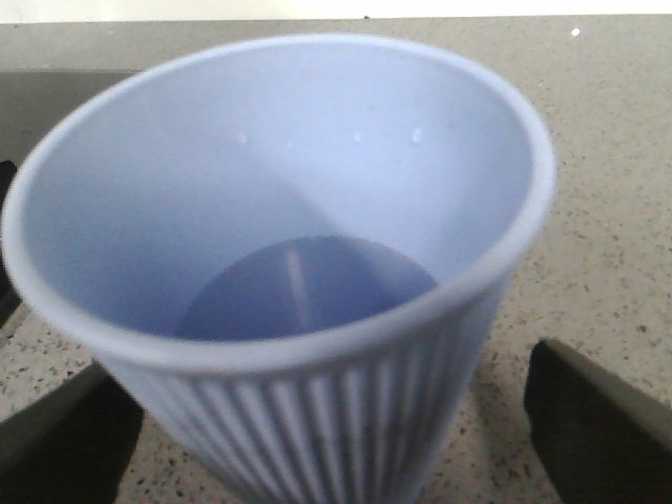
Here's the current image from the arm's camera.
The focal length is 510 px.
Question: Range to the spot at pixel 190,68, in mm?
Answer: 105mm

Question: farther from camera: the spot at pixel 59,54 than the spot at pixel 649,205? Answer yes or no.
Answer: Yes

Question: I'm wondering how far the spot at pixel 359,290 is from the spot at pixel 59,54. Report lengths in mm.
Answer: 374mm

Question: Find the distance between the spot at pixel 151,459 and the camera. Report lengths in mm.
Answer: 156mm

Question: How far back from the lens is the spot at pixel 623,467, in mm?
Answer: 83mm

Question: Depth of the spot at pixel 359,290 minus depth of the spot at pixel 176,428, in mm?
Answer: 57mm

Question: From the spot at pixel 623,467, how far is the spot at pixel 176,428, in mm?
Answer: 70mm

